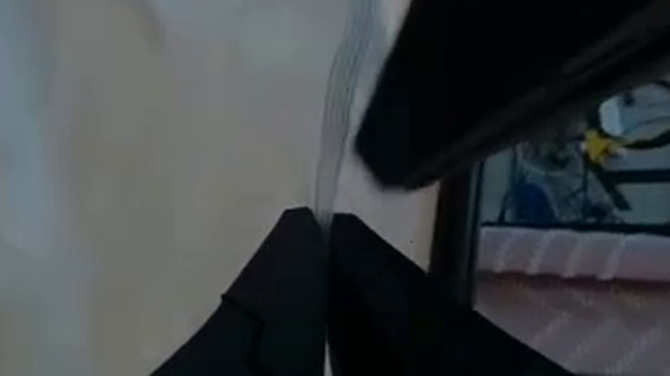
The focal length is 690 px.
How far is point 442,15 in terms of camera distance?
115 millimetres

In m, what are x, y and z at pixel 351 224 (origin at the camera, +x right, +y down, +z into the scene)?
(0.002, 0.005, 0.097)

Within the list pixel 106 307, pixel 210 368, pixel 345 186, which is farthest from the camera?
pixel 345 186

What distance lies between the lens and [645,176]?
276.5cm

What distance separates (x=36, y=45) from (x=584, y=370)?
0.861 m

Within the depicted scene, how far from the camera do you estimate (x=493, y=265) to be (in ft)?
3.282

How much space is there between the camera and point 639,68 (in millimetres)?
120

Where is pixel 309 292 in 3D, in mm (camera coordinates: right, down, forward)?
(-3, 11, 76)

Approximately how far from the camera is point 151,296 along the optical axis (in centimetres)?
23.7

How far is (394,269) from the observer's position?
3.30 inches

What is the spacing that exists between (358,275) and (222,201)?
18.9 centimetres

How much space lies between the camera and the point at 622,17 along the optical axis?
9.6 cm

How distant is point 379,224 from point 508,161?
2.015 meters

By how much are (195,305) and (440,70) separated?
0.165 m

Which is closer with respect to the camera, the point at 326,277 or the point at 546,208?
the point at 326,277

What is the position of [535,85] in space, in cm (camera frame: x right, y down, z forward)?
(3.0, -1.6, 10.7)

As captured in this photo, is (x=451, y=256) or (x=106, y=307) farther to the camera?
(x=451, y=256)

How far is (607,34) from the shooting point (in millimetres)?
98

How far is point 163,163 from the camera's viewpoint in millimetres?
240

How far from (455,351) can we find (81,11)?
0.607 feet

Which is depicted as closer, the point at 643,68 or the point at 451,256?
the point at 643,68

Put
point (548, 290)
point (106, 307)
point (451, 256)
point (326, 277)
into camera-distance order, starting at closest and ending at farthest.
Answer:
point (326, 277)
point (106, 307)
point (451, 256)
point (548, 290)
